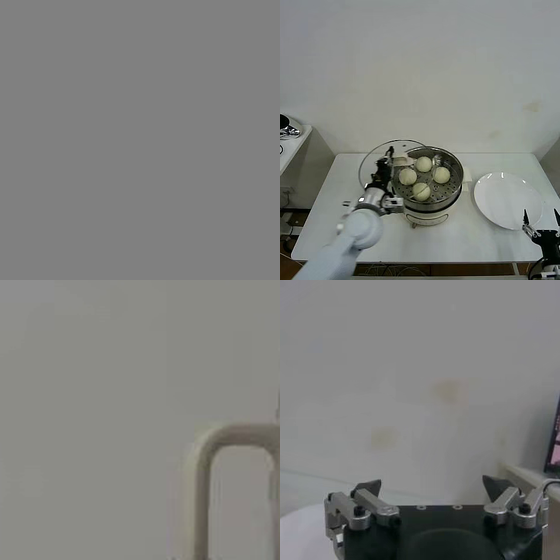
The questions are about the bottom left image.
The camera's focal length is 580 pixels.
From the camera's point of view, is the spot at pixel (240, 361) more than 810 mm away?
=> no
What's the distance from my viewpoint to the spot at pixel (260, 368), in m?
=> The depth is 0.55 m.
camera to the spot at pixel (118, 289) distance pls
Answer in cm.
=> It's about 57 cm away.
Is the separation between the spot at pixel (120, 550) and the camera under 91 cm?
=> yes
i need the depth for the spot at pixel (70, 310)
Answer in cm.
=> The camera is 57 cm from the spot at pixel (70, 310).
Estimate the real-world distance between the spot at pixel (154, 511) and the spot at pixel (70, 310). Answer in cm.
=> The distance is about 21 cm.
